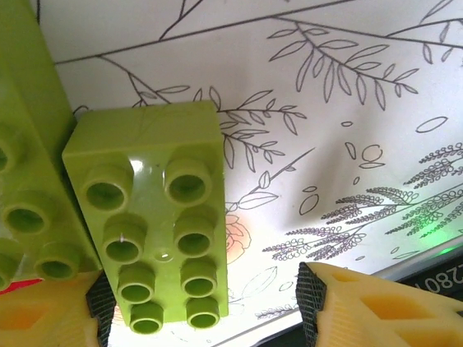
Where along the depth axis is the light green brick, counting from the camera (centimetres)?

7.1 centimetres

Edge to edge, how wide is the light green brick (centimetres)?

3.0 centimetres

